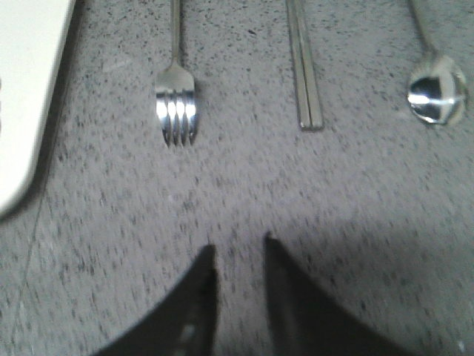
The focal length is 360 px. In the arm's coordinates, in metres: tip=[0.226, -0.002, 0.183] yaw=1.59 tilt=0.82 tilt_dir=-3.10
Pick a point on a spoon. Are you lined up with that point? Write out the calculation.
Spoon: at (437, 96)
Going straight down, the gripper lands at: (247, 301)
Gap right in the picture: about 0.123 m
Gap up in the picture: about 0.121 m
Picture right, in the arm's axes = (cos(yaw), sin(yaw)) = (cos(1.59), sin(1.59)) = (-0.019, 1.000)
Picture up, in the arm's axes = (-sin(yaw), cos(yaw)) = (-1.000, -0.019)
Move = gap right * picture right + gap up * picture up = 0.123 * (-0.019, 1.000) + 0.121 * (-1.000, -0.019) = (-0.123, 0.121) m
Goal = tip + move = (0.226, -0.002) + (-0.123, 0.121) = (0.103, 0.119) m
Distance to move = sqrt((-0.123)^2 + 0.121^2) = 0.173 m
Lined up (within 0.02 m)? 0.173 >= 0.02, so no
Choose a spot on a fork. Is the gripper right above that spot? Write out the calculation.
Fork: at (175, 81)
Going straight down, the gripper lands at: (247, 301)
Gap right in the picture: about -0.042 m
Gap up in the picture: about 0.129 m
Picture right, in the arm's axes = (cos(yaw), sin(yaw)) = (cos(1.59), sin(1.59)) = (-0.019, 1.000)
Picture up, in the arm's axes = (-sin(yaw), cos(yaw)) = (-1.000, -0.019)
Move = gap right * picture right + gap up * picture up = -0.042 * (-0.019, 1.000) + 0.129 * (-1.000, -0.019) = (-0.128, -0.044) m
Goal = tip + move = (0.226, -0.002) + (-0.128, -0.044) = (0.098, -0.046) m
Distance to move = sqrt((-0.128)^2 + (-0.044)^2) = 0.135 m
Lined up (within 0.02 m)? 0.135 >= 0.02, so no
